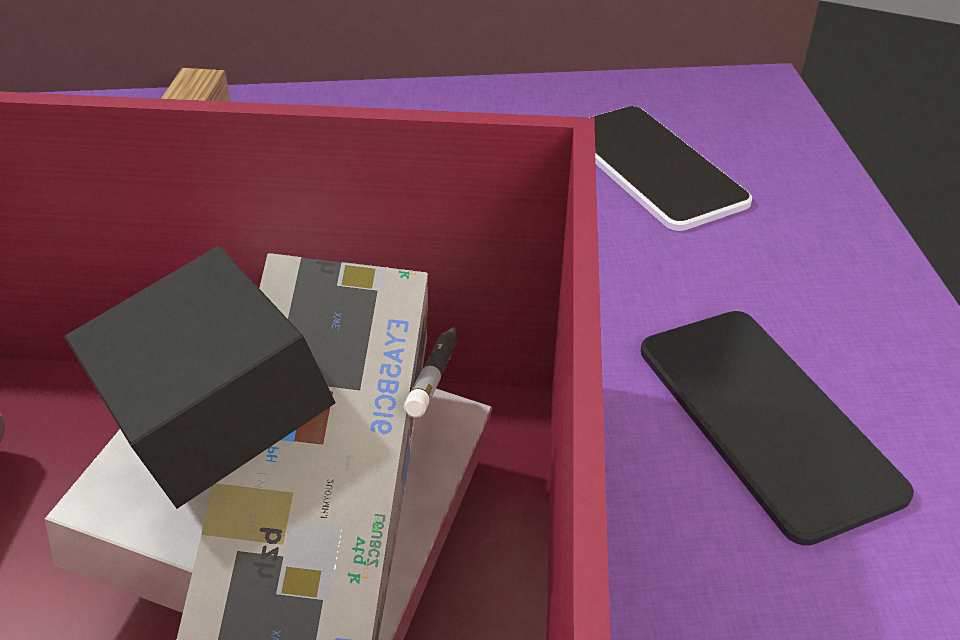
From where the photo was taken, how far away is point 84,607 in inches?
17.91

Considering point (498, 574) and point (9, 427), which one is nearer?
point (498, 574)

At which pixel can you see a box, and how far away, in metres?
[201,373], 0.358 metres

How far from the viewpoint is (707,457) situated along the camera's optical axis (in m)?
0.53

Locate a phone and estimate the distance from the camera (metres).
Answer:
(664, 171), 0.717 metres

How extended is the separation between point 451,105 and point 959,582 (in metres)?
0.51

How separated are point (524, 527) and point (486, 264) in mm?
132

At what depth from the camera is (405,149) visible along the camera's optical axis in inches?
18.27

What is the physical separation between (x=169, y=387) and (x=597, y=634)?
180 millimetres

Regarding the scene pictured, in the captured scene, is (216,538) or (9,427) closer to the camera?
(216,538)

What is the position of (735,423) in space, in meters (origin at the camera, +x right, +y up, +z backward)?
(0.136, -0.055, -0.536)

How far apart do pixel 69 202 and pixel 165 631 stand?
0.21 m

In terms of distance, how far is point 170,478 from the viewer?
14.10 inches

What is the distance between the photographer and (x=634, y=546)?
0.49 meters

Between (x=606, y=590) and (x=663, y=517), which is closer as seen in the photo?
(x=606, y=590)

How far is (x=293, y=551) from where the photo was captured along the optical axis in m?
0.36

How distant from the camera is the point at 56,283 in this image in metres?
0.54

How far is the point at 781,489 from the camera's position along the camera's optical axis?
0.50 meters

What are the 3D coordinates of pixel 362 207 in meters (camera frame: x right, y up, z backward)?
(-0.057, 0.055, -0.488)
